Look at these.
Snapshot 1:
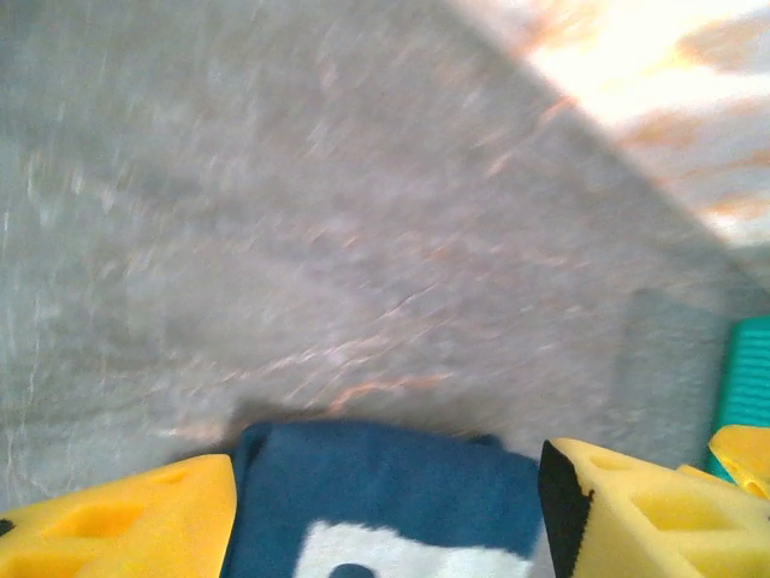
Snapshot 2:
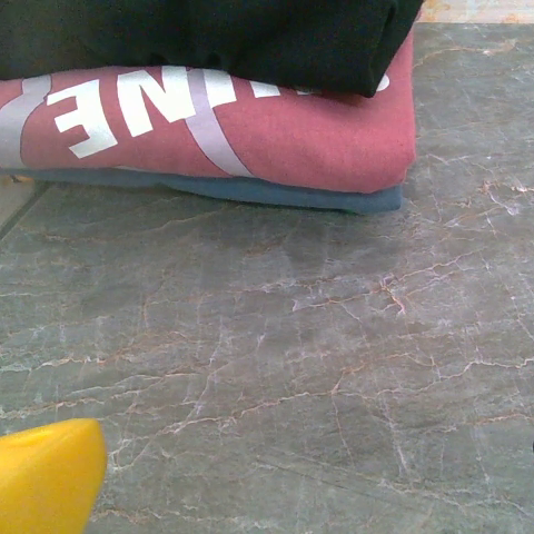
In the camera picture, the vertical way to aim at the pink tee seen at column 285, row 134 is up.
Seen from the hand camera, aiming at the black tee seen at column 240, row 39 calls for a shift up.
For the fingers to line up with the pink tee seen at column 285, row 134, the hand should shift 0.013 meters to the left.
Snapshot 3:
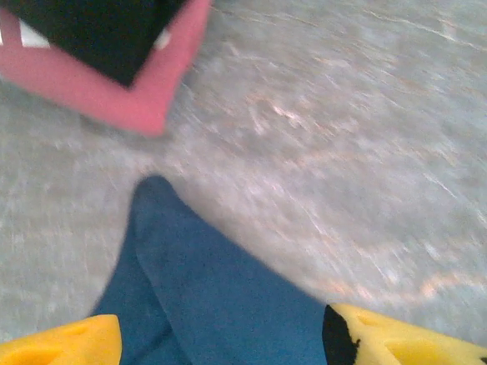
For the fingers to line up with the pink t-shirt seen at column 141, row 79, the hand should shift 0.036 meters to the left.
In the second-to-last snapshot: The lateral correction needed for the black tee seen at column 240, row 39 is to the left.
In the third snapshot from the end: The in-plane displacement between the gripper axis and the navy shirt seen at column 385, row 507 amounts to 0.001 meters to the right and 0.155 meters down.
